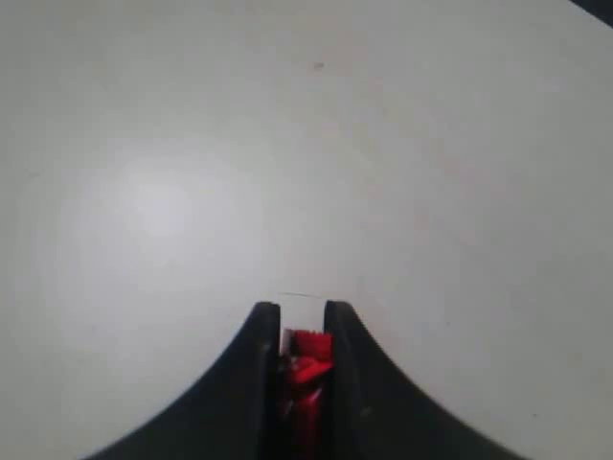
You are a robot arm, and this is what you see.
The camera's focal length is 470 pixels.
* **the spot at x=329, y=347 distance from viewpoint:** 4.0 inches
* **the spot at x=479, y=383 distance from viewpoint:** 8.5 inches
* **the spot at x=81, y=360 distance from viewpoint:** 9.3 inches
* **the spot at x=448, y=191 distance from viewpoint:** 10.8 inches
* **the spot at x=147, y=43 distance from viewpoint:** 14.7 inches
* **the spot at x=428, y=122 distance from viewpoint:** 12.0 inches
